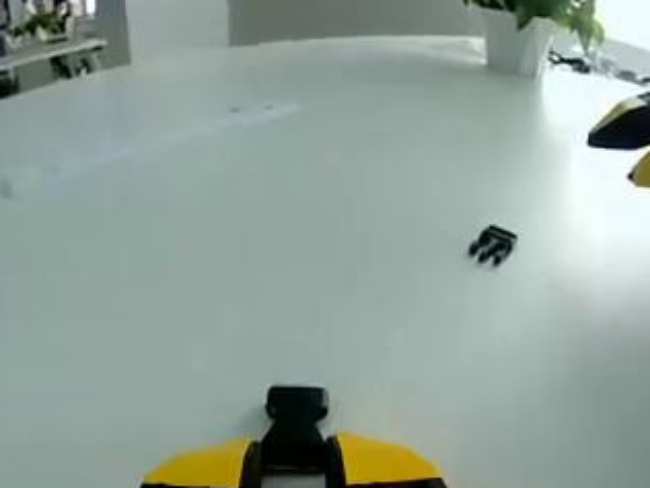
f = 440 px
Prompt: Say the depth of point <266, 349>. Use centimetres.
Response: Roughly 16.6 centimetres from the viewpoint.

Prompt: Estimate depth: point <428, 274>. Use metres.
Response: Close to 0.209 metres.

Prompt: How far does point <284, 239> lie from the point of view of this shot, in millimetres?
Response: 233 millimetres from the camera.

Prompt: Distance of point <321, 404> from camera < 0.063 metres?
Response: no

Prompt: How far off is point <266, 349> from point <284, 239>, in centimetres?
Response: ~8.0 centimetres

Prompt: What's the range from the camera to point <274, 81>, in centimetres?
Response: Roughly 59.3 centimetres.

